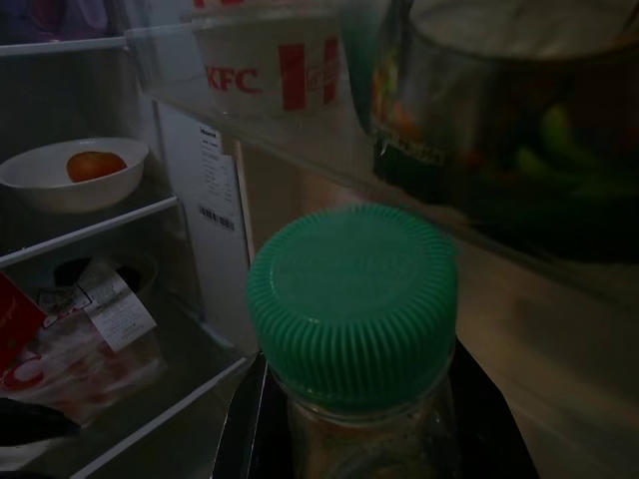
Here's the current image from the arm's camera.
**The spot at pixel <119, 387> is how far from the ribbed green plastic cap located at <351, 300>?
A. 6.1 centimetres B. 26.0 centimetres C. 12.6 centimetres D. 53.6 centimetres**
D

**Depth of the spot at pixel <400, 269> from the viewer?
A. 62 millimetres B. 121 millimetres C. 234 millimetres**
A

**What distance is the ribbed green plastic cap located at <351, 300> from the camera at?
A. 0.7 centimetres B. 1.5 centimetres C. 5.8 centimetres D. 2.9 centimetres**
C

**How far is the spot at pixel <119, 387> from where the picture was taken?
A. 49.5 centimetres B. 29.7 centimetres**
A

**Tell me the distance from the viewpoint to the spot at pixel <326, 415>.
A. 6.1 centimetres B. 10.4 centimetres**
A

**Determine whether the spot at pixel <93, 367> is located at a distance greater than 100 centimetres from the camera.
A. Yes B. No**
B

